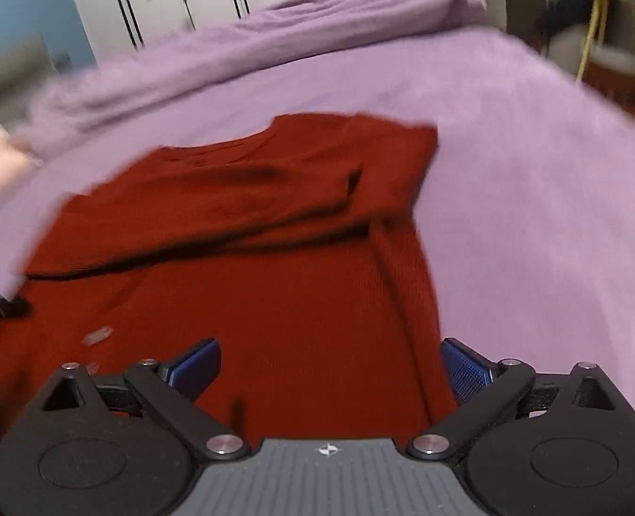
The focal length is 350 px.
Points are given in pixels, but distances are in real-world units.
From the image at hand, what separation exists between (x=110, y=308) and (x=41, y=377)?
0.297 feet

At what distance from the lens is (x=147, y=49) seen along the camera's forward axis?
94.2 cm

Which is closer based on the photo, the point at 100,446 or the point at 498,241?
the point at 100,446

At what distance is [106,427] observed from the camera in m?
0.06

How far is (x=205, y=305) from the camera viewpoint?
0.732ft

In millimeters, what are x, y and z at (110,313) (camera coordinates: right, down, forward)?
(-162, 43, 238)

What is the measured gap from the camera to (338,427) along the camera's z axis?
0.15 meters

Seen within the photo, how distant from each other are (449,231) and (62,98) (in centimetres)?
130.5

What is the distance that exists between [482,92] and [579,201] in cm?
25.1

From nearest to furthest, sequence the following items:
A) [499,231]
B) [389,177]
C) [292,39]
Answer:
[499,231], [389,177], [292,39]

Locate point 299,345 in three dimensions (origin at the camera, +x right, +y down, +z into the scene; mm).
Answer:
(-10, 48, 187)

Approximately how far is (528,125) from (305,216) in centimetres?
27.2

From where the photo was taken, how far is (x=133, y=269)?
274 mm

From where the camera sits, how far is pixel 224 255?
0.841ft

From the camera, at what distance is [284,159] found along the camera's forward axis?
13.53 inches

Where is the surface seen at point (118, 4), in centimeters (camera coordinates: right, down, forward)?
(-142.2, -178.3, 168.3)

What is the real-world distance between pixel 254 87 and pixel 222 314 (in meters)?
0.56

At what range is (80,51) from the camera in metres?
1.81

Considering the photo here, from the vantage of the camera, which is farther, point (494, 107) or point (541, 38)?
point (541, 38)

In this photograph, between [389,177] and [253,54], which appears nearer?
[389,177]

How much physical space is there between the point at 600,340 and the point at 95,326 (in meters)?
0.34

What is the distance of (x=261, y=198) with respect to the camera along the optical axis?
283mm

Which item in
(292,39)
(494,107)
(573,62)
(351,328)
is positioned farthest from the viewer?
(573,62)
